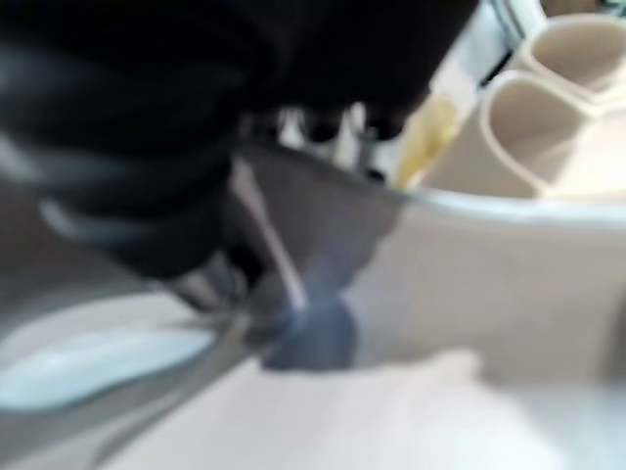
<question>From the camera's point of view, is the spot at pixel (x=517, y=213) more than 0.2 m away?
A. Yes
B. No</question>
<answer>B. No</answer>
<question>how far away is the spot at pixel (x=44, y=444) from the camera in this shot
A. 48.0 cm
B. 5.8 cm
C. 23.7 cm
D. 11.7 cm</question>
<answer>D. 11.7 cm</answer>
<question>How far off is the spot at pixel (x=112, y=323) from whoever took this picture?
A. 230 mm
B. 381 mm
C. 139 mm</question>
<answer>C. 139 mm</answer>
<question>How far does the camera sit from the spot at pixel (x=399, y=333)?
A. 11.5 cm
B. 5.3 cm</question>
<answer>A. 11.5 cm</answer>
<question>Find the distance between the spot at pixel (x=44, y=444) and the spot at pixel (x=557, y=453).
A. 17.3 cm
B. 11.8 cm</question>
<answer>A. 17.3 cm</answer>
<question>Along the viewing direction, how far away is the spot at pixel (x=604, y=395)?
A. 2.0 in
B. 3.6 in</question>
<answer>B. 3.6 in</answer>
